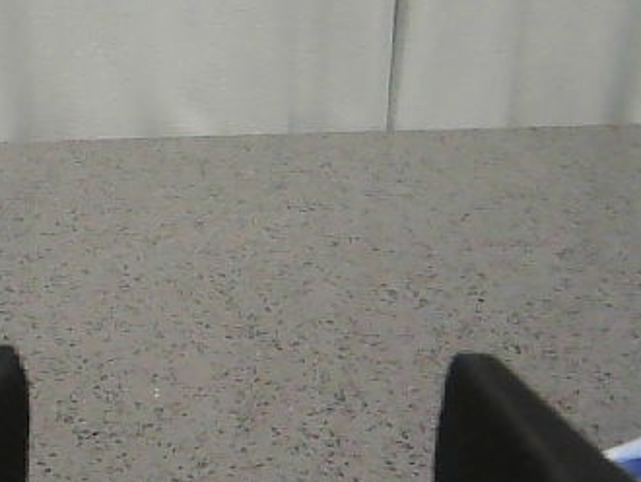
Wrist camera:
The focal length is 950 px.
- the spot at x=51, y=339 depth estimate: 41cm
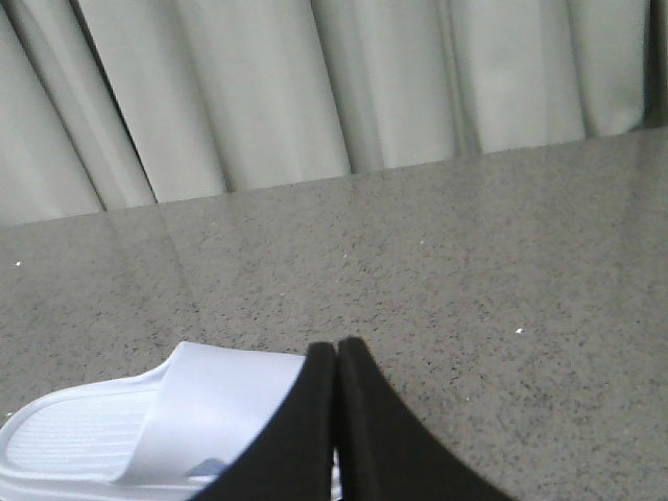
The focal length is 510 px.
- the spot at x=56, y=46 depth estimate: 60cm
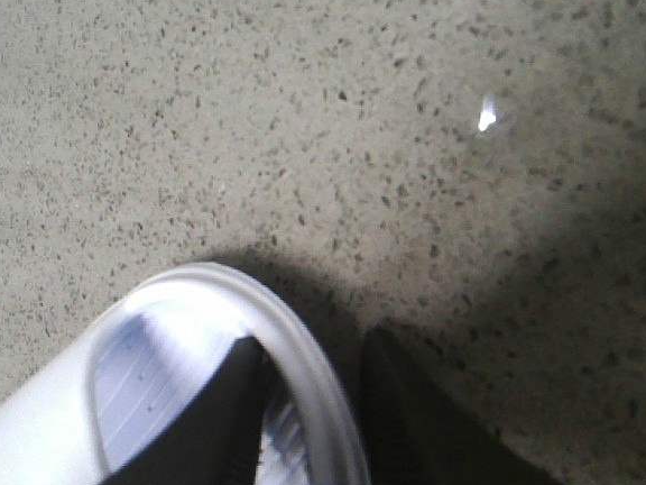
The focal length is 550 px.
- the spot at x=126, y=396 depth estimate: 15cm
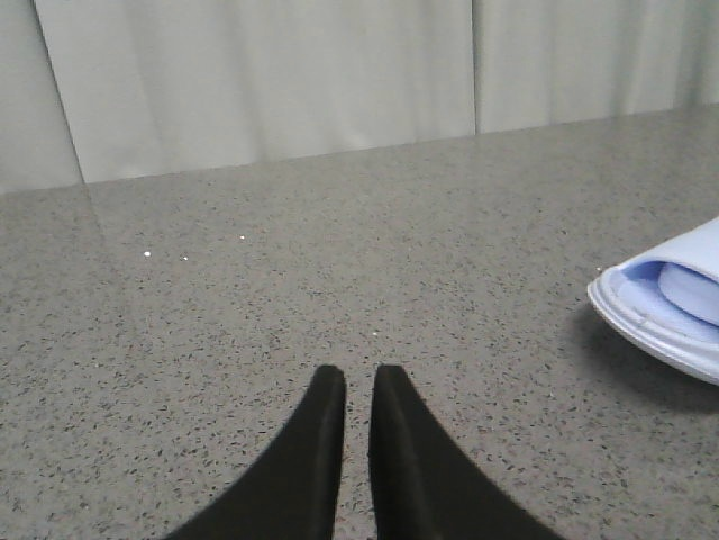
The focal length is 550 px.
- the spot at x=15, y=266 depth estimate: 42cm
